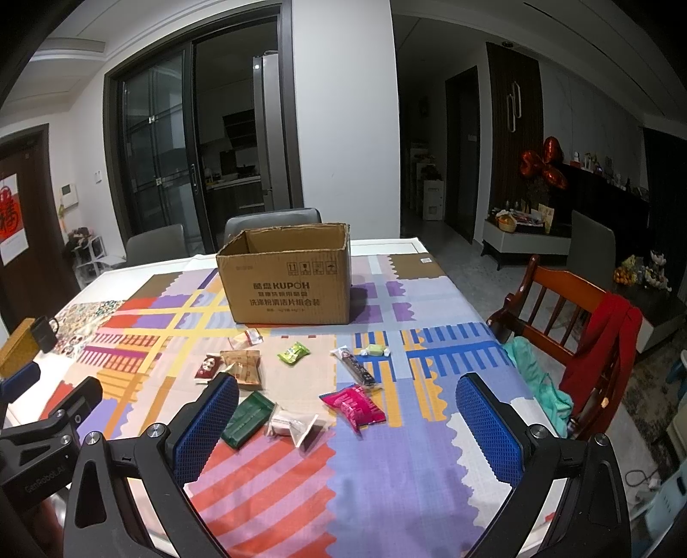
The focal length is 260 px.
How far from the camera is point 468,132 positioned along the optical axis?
243.2 centimetres

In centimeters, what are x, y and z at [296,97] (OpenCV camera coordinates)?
(-29.6, -113.8, 118.9)

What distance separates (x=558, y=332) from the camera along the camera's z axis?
1413 millimetres

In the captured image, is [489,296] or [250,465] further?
[489,296]

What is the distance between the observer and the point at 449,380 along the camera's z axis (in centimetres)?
36.0

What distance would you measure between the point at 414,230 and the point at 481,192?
1.034 meters

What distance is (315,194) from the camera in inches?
59.64

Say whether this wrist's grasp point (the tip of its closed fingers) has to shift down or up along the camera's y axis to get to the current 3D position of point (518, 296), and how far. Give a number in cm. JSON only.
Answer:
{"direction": "up", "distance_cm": 3.4}

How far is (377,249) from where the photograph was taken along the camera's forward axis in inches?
31.87

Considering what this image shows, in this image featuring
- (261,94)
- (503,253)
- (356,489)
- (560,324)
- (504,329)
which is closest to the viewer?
(356,489)

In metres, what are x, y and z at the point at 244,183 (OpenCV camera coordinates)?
(-1.412, -1.533, 3.208)

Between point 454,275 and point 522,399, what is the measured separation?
2.019 metres

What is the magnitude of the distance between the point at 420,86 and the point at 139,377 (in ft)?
14.820

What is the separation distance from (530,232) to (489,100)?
1.352 m

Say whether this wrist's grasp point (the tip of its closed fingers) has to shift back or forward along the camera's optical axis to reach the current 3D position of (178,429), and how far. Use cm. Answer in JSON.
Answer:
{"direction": "back", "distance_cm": 6.5}

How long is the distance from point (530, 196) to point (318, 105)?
2.240 m

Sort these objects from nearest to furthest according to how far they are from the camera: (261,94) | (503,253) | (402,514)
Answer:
(402,514) < (261,94) < (503,253)

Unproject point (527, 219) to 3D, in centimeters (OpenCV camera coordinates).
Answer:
(171.4, -72.7, 202.8)

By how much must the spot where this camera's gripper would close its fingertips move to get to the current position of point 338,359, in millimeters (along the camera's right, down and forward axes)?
(-15, 64, 286)

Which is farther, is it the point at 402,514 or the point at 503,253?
the point at 503,253

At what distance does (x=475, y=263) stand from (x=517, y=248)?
18.08 inches

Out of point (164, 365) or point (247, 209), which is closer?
point (164, 365)

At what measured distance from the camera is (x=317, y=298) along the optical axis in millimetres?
459

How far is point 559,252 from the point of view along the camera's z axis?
208.6 cm

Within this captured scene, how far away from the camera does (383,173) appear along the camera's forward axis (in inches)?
57.44

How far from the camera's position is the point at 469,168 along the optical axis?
262.1cm

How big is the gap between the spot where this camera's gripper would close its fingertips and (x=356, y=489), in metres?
0.206
